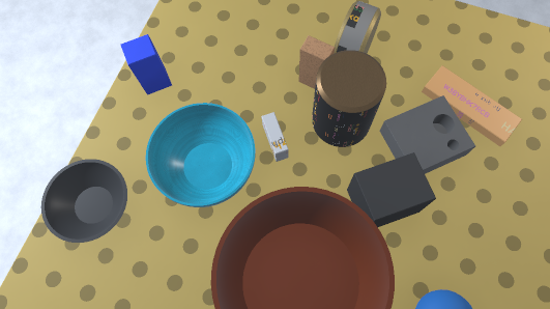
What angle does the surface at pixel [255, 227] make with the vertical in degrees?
~16°
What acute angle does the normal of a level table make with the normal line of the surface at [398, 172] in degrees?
~0°
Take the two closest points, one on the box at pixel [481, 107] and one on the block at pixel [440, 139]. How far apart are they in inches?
~0.2 in
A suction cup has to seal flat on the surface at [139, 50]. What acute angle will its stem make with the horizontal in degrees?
~90°
